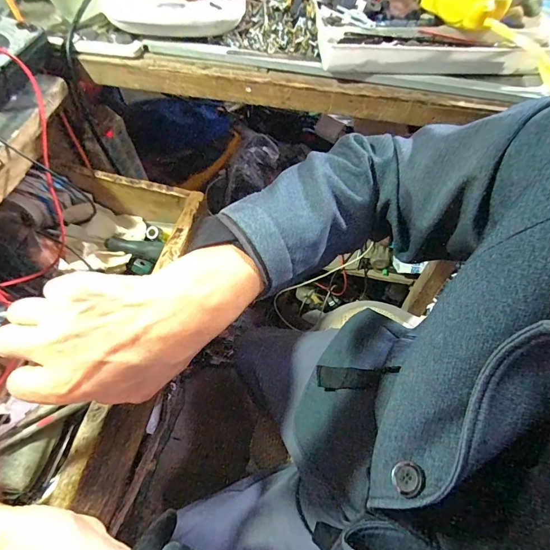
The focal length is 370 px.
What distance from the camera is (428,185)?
0.304 m

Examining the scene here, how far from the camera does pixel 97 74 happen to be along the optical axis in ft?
1.522

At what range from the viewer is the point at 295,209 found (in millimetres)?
309

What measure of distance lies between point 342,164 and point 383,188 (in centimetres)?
4.2

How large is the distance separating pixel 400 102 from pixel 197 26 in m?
0.247

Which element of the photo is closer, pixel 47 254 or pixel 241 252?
pixel 241 252

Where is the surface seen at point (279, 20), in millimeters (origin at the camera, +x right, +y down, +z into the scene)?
(5, -305, 457)

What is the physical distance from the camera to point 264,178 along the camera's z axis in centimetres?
78.5

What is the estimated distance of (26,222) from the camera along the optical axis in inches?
19.88

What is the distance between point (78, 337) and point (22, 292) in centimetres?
29.7

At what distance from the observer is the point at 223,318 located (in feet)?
0.886

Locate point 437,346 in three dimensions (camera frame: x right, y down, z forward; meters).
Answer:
(0.102, 0.045, 0.231)

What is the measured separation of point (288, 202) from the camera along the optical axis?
310 millimetres

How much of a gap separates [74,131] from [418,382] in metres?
0.544

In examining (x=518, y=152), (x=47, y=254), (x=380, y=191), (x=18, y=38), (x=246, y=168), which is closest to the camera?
(x=518, y=152)

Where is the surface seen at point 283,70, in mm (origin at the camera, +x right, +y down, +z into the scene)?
(10, -234, 434)

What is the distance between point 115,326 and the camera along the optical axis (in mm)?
243

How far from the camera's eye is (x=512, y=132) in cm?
26.0

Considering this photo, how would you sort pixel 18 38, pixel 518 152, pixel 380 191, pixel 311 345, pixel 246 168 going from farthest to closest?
pixel 246 168
pixel 311 345
pixel 18 38
pixel 380 191
pixel 518 152

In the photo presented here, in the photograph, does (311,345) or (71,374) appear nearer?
(71,374)

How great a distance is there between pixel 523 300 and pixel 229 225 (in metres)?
0.200

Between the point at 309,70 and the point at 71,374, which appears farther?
the point at 309,70

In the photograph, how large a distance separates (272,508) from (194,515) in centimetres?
11.4
